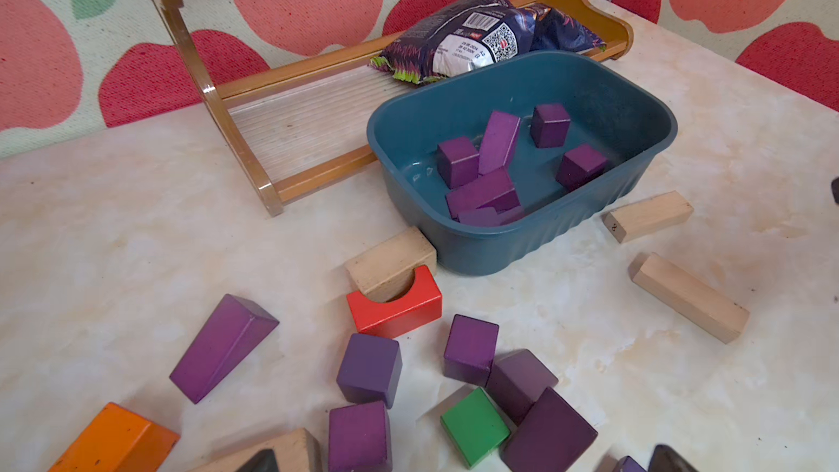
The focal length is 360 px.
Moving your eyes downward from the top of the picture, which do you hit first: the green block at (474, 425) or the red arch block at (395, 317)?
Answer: the red arch block
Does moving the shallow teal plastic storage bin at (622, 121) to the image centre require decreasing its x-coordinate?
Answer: yes
